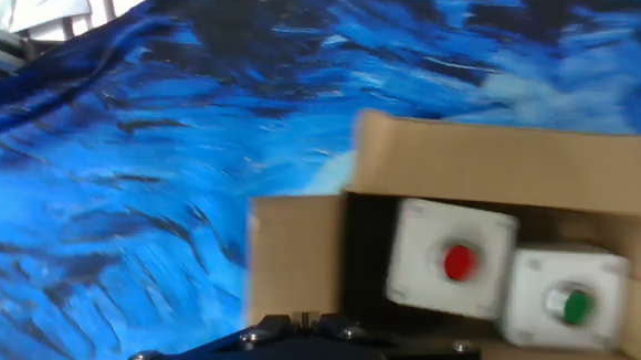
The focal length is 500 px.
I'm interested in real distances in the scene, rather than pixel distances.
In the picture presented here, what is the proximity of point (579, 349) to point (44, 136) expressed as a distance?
48.6 centimetres

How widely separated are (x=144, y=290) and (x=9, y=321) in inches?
5.32

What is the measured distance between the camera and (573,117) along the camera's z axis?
0.470m

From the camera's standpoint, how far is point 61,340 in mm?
479

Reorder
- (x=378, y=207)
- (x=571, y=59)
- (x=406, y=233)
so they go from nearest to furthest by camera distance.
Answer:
(x=406, y=233)
(x=378, y=207)
(x=571, y=59)

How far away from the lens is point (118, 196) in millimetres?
478

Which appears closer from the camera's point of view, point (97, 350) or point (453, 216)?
point (453, 216)

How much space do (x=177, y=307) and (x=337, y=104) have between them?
9.72 inches

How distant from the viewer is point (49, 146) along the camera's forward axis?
479 millimetres

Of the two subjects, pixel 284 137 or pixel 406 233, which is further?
pixel 284 137

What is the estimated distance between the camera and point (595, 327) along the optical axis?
13.31 inches

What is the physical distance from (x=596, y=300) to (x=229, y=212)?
0.308 metres

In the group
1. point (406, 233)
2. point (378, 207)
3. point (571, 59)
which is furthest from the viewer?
point (571, 59)

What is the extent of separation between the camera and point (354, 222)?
0.404 metres

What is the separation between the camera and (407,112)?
47.5cm

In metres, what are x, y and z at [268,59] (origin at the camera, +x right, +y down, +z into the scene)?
(-0.050, -0.115, 0.475)

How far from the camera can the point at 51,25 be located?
0.474m

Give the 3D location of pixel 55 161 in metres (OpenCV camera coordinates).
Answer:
(-0.254, -0.017, 0.479)

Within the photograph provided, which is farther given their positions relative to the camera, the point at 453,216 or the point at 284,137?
the point at 284,137

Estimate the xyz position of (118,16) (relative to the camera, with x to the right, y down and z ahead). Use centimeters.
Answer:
(-19.1, -15.5, 47.4)

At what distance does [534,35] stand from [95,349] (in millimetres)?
509

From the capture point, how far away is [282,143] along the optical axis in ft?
1.559

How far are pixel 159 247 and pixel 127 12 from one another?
0.739 ft
